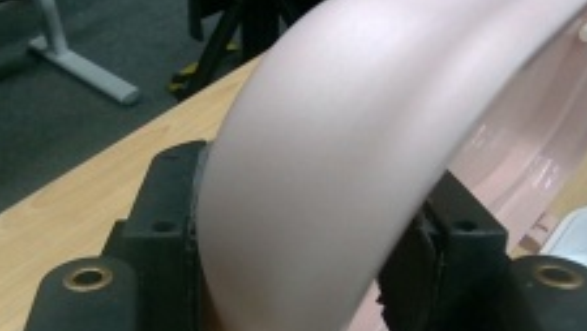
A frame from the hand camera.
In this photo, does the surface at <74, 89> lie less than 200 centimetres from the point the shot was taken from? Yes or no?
yes

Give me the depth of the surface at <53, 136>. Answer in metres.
1.511 metres

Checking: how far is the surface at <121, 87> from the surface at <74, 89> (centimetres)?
17.2 centimetres

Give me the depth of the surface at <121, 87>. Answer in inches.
64.1 inches

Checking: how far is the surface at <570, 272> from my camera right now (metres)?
0.079 metres

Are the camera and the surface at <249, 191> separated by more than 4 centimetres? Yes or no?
yes

